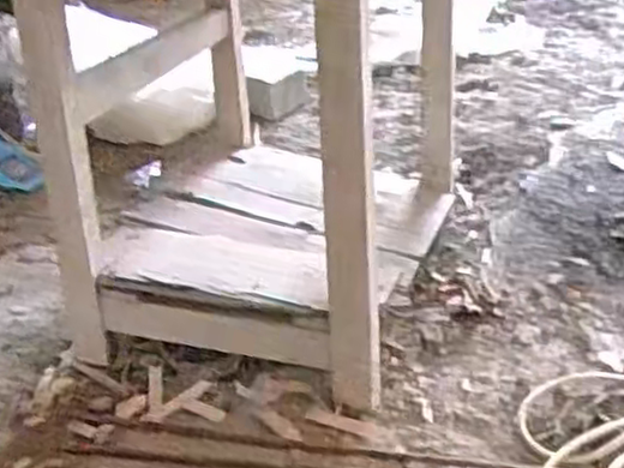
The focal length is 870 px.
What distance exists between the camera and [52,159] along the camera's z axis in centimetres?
110.3

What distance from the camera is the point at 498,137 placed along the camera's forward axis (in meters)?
1.96

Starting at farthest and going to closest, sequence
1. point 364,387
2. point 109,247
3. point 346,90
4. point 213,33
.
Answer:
point 213,33 → point 109,247 → point 364,387 → point 346,90

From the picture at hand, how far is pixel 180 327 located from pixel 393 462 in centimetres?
36.6

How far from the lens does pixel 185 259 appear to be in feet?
4.09

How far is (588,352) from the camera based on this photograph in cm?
123.3

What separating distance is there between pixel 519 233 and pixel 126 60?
733mm

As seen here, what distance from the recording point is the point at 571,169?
1.74 meters

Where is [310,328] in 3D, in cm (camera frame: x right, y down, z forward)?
(-0.3, 12.0, 113.1)

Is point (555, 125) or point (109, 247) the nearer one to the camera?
point (109, 247)

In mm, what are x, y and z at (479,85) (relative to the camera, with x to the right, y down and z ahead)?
(437, -388, 2272)

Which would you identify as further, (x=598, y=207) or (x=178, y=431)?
(x=598, y=207)

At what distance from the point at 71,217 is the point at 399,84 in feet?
4.55

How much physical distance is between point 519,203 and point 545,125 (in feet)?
1.37

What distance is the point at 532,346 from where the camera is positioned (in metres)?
1.25

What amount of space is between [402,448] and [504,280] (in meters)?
0.41

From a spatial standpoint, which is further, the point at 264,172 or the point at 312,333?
the point at 264,172

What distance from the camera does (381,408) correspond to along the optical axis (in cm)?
114.1

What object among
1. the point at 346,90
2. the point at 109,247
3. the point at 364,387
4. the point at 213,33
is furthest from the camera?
the point at 213,33

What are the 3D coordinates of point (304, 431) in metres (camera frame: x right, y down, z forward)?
(-0.010, 0.250, 1.123)

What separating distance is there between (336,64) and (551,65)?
1593mm

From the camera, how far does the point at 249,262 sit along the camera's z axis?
127.8 cm

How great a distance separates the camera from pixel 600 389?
1134 millimetres
